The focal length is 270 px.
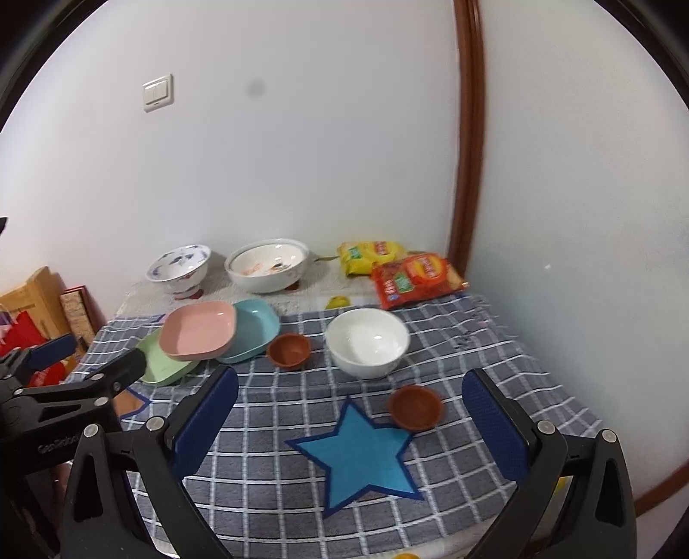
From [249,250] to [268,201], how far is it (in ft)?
0.446

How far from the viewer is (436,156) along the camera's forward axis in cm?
63.8

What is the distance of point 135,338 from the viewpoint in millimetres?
416

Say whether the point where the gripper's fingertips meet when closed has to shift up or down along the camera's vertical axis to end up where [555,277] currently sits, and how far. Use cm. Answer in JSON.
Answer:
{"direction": "up", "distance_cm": 6.9}

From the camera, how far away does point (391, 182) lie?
2.175 ft

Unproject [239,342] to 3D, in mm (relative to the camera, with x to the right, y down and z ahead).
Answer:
(-204, 91, 450)

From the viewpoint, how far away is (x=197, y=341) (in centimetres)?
40.5

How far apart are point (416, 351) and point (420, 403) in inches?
4.59

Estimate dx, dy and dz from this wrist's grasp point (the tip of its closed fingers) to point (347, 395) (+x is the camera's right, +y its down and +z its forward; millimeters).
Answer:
(-5, 111, 235)

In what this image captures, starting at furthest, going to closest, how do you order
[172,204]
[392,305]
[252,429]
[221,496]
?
1. [172,204]
2. [392,305]
3. [252,429]
4. [221,496]

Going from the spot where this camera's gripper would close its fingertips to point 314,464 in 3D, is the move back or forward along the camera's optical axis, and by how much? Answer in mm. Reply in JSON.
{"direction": "forward", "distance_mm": 145}

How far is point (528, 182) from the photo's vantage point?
453 mm

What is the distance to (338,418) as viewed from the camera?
1.093ft

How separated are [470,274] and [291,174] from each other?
592 mm

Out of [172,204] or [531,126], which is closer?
[531,126]

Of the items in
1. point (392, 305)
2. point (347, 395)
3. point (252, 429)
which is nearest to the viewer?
point (252, 429)

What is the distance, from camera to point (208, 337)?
41.4cm

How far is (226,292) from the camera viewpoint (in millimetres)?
590

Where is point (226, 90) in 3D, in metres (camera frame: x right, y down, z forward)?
(-0.296, -0.484, 0.441)

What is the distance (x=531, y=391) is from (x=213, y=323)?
562mm

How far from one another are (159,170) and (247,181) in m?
0.261

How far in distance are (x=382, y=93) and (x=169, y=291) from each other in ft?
2.318

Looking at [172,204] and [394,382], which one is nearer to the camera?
[394,382]

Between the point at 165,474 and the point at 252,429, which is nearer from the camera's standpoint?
the point at 165,474

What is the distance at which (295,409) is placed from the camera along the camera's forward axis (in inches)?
13.45

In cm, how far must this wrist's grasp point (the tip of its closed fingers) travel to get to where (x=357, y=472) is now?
22.5

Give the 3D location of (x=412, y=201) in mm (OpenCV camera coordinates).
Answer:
(175, -257, 703)
